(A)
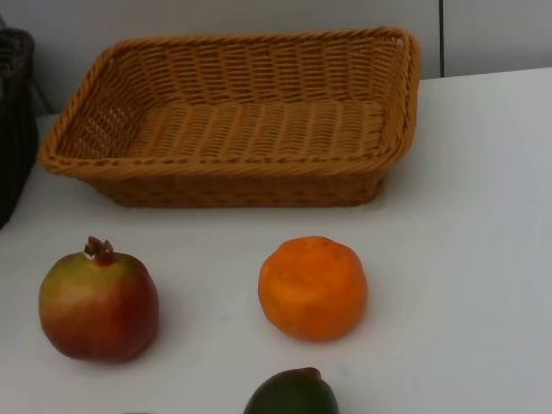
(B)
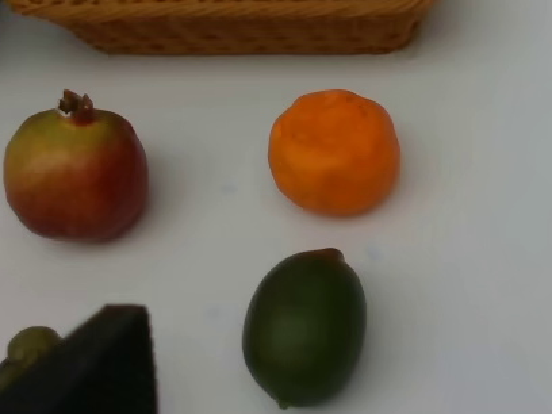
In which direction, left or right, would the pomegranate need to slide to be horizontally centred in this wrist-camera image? Right
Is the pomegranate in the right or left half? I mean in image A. Left
